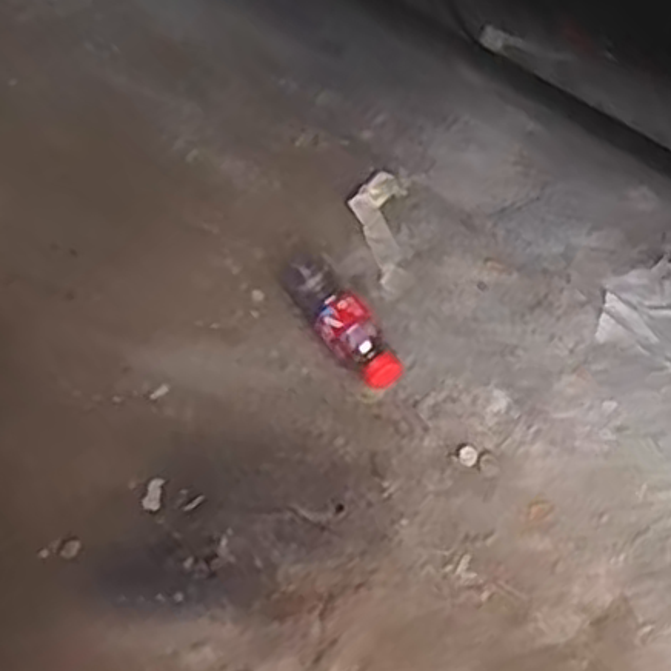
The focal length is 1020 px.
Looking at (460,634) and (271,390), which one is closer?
(460,634)

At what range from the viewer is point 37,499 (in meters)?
0.918

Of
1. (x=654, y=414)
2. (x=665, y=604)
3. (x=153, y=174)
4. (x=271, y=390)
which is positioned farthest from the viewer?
(x=153, y=174)

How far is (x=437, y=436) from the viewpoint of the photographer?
866 mm

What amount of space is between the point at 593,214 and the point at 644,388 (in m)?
0.181

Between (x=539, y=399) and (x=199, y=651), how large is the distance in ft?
1.122

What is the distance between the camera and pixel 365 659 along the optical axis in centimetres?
77.9

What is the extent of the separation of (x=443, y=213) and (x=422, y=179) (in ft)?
0.141

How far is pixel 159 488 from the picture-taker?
0.890m

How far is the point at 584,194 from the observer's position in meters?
0.938

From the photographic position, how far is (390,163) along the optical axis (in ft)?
3.421

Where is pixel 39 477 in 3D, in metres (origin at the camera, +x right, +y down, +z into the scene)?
(-0.254, 0.123, 0.929)

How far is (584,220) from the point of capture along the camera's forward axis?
92.8 cm

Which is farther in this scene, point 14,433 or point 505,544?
point 14,433

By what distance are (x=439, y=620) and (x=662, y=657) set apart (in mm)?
169

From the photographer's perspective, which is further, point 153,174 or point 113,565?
point 153,174

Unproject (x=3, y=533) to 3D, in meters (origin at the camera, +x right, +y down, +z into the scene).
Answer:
(-0.280, 0.169, 0.921)

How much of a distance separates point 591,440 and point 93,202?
2.007 ft

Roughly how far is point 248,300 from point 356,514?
252 millimetres

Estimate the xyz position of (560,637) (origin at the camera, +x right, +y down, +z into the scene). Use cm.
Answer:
(17.0, 22.8, 75.8)

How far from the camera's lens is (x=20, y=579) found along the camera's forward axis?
2.916 feet

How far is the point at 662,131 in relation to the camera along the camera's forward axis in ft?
2.969

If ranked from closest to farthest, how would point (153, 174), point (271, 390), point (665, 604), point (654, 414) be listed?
point (665, 604) → point (654, 414) → point (271, 390) → point (153, 174)
